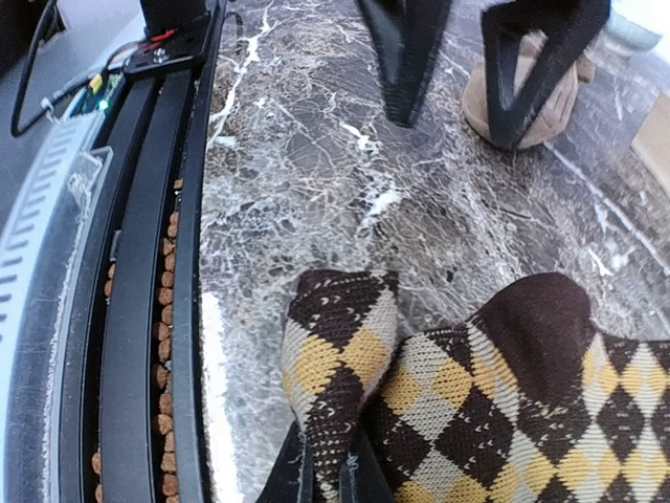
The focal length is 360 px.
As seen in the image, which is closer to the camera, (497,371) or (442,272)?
(497,371)

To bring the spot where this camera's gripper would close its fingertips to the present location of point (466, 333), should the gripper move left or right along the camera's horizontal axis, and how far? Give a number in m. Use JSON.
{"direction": "right", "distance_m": 0.044}

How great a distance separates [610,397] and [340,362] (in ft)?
0.346

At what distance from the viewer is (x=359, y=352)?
0.277 feet

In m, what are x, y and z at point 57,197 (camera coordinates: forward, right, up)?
(0.162, -0.151, 0.031)

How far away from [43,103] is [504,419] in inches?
14.15

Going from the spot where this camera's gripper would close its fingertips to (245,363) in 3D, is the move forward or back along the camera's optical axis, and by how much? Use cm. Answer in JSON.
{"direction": "forward", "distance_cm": 2.3}

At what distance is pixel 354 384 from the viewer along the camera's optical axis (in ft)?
0.264

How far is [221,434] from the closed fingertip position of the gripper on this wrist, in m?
0.035

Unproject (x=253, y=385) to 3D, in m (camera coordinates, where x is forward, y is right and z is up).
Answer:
(0.112, -0.024, -0.044)

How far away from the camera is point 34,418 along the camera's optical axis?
0.096 metres

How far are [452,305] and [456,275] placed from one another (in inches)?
0.55

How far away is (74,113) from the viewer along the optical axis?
0.223 meters

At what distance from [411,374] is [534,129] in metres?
0.142

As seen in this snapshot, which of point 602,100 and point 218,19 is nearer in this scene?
point 602,100

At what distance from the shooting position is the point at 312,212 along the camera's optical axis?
0.155m

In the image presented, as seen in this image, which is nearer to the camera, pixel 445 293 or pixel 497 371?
pixel 497 371

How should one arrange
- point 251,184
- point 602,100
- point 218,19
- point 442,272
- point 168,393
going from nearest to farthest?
point 168,393 < point 442,272 < point 251,184 < point 602,100 < point 218,19

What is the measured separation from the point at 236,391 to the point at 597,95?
1.157 ft

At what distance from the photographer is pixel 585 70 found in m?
0.212

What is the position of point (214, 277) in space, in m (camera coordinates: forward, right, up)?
(0.136, -0.044, -0.010)

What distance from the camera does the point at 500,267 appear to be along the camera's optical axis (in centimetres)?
13.7

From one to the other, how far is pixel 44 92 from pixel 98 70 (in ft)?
0.215

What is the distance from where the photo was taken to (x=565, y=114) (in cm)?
16.6

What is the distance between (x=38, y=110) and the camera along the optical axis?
0.216 m

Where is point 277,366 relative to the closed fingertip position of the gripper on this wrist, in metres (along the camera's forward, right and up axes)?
(0.022, -0.016, 0.014)

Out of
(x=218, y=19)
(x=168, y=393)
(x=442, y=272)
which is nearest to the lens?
(x=168, y=393)
